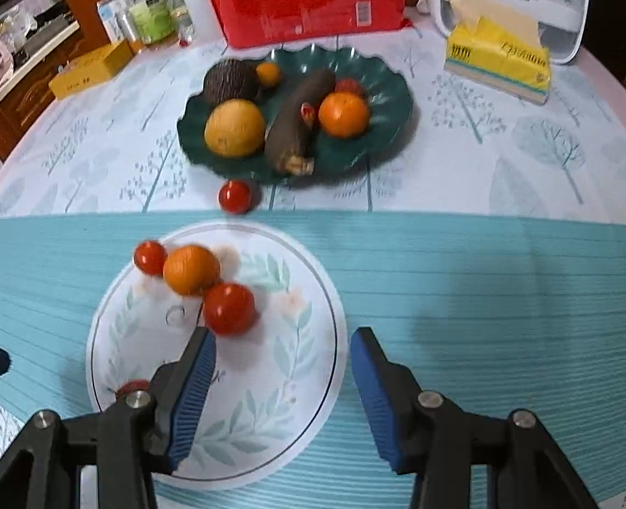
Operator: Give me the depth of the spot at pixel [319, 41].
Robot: 0.429 m
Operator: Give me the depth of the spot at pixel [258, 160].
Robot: 0.290 m
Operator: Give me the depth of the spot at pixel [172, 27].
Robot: 0.500 m
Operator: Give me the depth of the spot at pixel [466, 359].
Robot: 0.191 m
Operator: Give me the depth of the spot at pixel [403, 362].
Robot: 0.196 m
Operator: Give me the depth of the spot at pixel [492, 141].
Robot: 0.283 m
